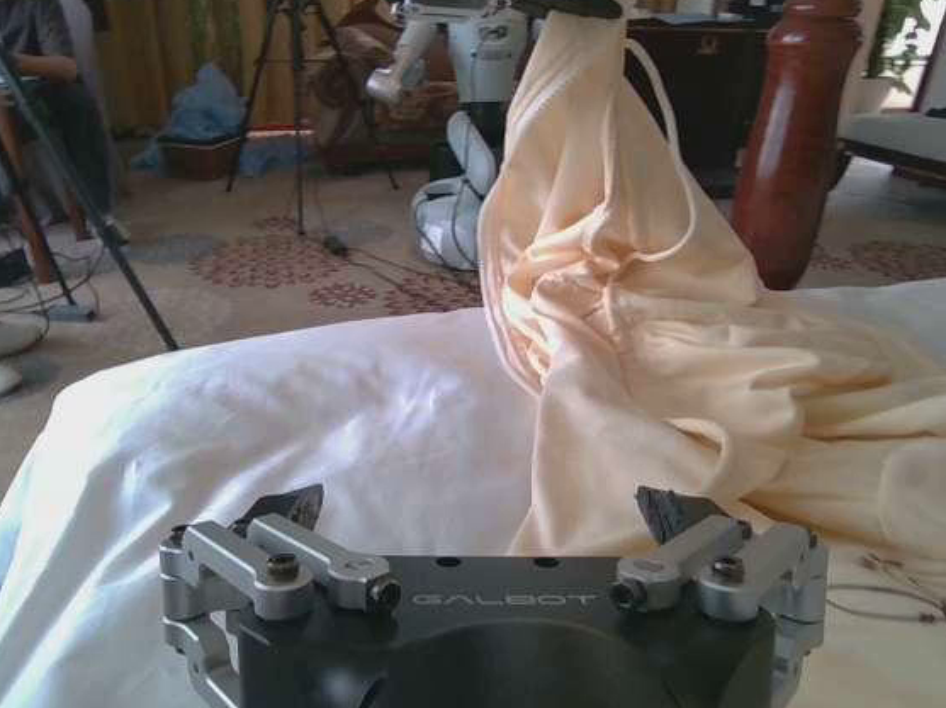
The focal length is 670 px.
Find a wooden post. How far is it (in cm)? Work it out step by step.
Location: (814, 43)
Opposite edges: (762, 98), (837, 114)
Size in the image = sqrt((837 - 762)**2 + (114 - 98)**2) = 77 px
Real size ~ 7.7 cm
Depth = focal length * real size / size in the image = 670 * 7.7 / 77 = 67.0 cm
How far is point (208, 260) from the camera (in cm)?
239.7
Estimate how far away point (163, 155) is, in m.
3.478
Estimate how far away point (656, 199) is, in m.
0.480
